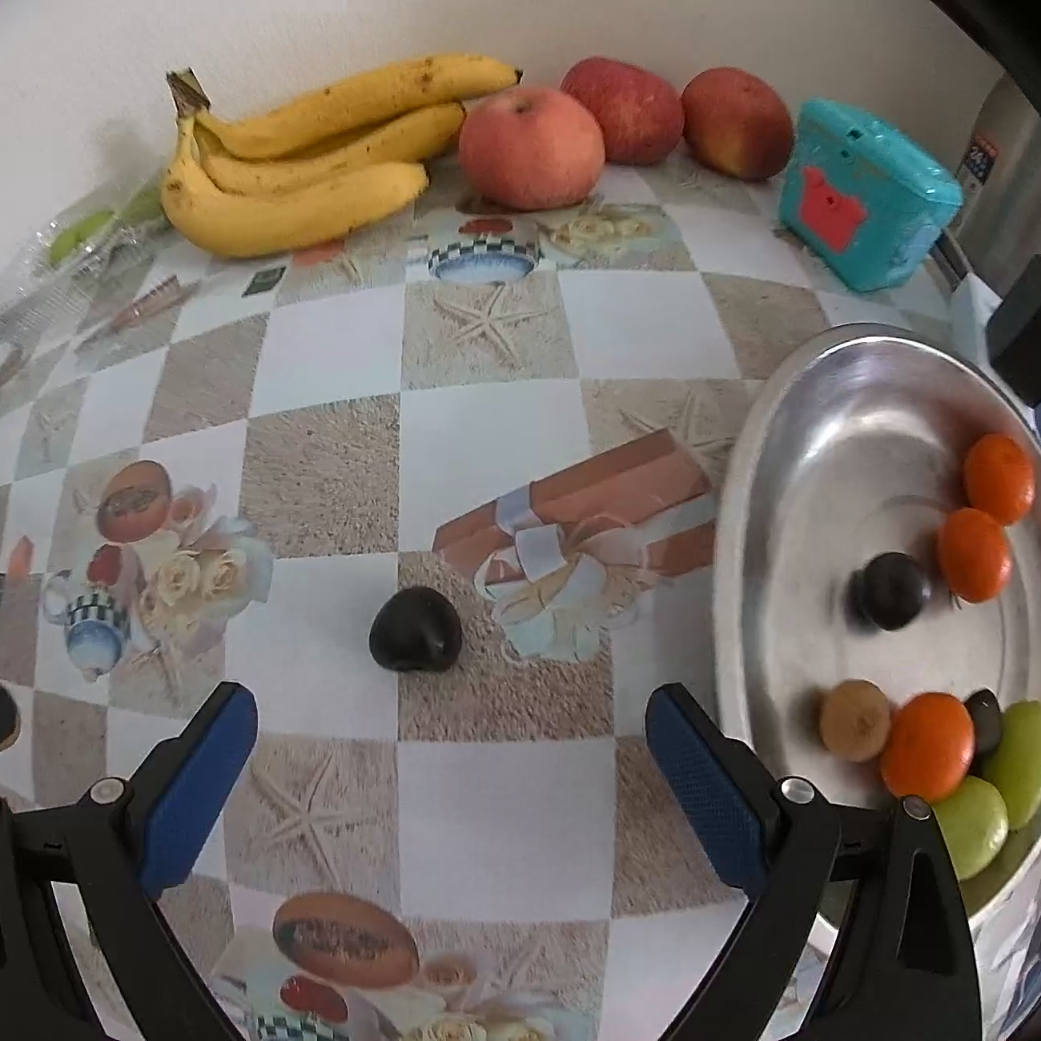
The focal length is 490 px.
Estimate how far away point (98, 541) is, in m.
0.192
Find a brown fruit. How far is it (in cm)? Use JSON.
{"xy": [853, 719], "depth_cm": 10.0}
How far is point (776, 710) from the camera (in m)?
0.124
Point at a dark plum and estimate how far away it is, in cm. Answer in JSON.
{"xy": [415, 629], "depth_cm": 13.4}
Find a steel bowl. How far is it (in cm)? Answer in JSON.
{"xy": [811, 417], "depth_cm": 13.2}
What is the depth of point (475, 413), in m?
0.171
